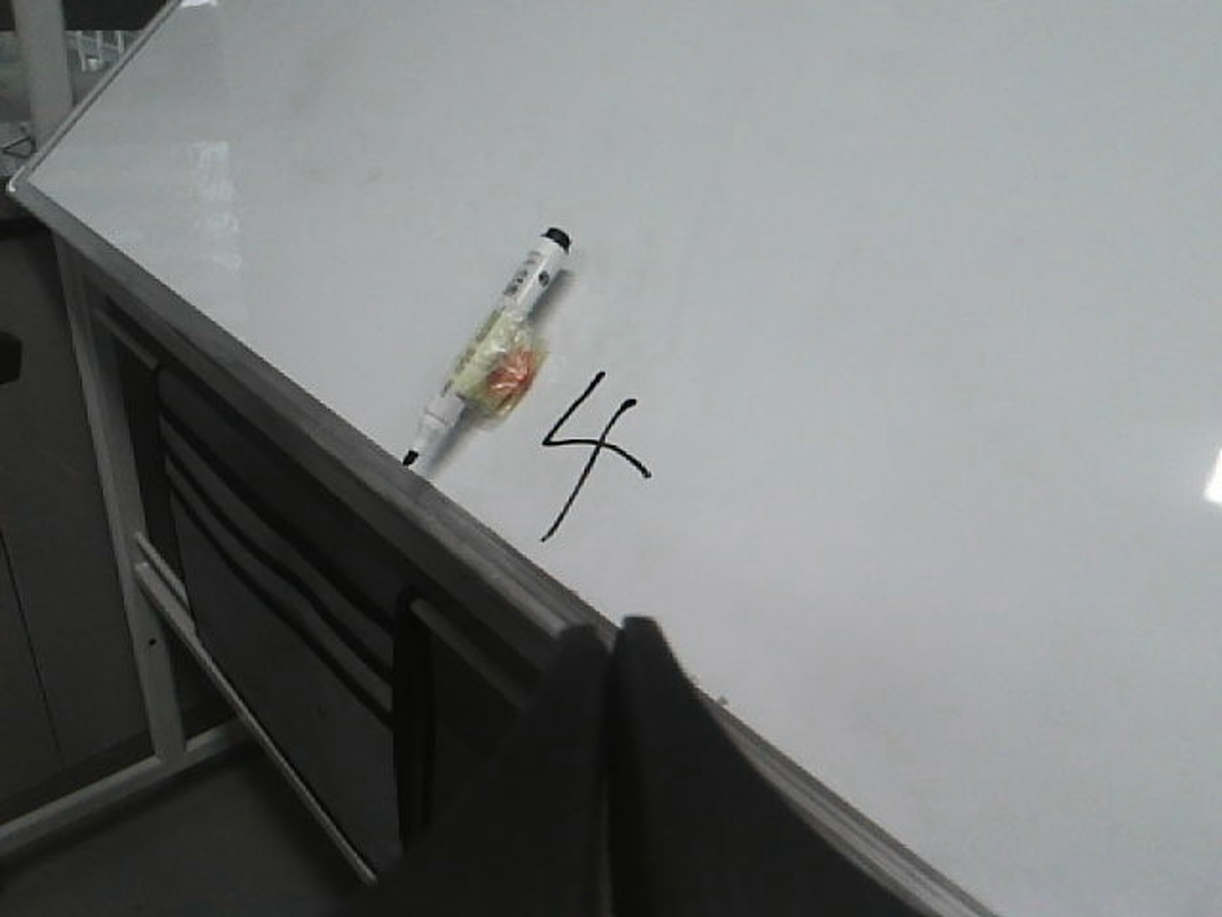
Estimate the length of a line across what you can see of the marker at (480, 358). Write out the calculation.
Physical span ≈ 12.9 cm
Opposite edges: (413, 461), (562, 234)
Span in the image = √((562 − 413)² + (461 − 234)²) = 272 px
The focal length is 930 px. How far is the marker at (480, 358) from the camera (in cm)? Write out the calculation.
Depth = focal length × physical span / span in the image = 930 × 12.9 / 272 = 44.1 cm
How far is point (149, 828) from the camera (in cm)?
126.0
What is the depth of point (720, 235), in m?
0.422
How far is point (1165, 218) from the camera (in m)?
0.330
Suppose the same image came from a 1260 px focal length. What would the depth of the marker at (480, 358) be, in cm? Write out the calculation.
Depth = focal length × physical span / span in the image = 1260 × 12.9 / 272 = 59.8 cm
